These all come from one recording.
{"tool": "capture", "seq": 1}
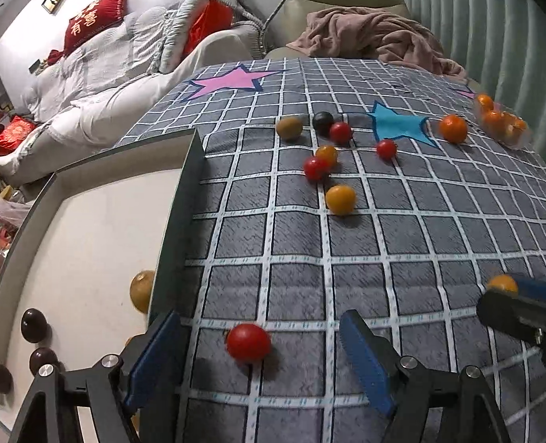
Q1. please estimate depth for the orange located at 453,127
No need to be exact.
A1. approx. 23 cm

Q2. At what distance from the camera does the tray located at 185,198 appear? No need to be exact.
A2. approx. 18 cm

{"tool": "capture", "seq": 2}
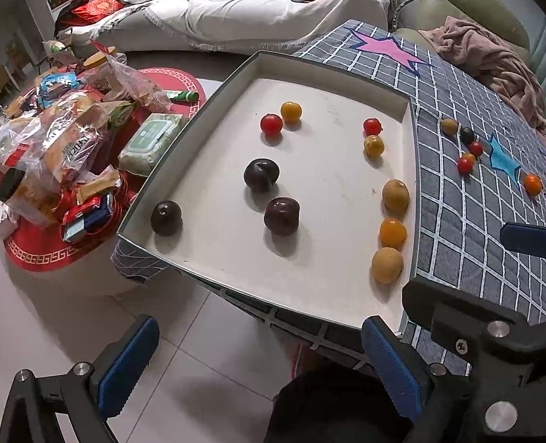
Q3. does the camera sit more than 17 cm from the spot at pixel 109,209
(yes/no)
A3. yes

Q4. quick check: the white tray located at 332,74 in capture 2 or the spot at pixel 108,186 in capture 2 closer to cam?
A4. the white tray located at 332,74 in capture 2

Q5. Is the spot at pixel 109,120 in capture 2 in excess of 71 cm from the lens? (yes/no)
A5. no

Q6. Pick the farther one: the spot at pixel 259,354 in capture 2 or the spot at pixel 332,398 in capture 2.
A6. the spot at pixel 259,354 in capture 2

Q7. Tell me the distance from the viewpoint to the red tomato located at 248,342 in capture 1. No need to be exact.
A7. approx. 11 cm

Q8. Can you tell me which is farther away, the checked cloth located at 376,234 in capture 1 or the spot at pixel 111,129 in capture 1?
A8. the spot at pixel 111,129 in capture 1

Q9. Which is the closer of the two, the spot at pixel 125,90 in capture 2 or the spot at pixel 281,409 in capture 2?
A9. the spot at pixel 281,409 in capture 2

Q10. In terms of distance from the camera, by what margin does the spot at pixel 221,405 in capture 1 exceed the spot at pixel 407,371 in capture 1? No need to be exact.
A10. approx. 4 cm

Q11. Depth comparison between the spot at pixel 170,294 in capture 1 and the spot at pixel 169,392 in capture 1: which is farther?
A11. the spot at pixel 170,294 in capture 1

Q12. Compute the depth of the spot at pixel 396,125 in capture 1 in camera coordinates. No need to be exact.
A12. approx. 26 cm

